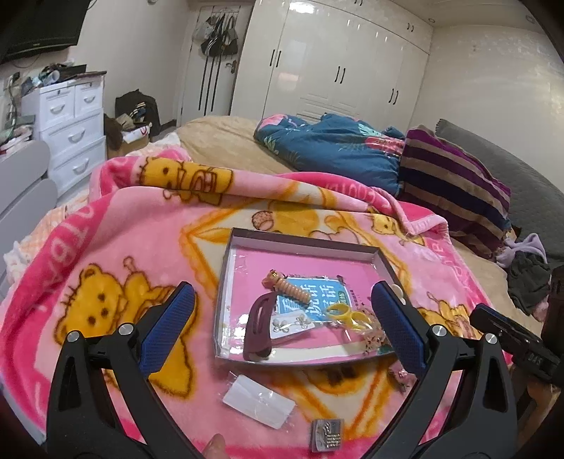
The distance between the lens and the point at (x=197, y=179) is 17 in.
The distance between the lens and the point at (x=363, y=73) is 82 in.
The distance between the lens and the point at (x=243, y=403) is 7 in.
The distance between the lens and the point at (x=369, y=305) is 13 in.
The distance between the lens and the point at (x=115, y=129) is 41 in.
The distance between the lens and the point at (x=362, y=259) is 17 in.
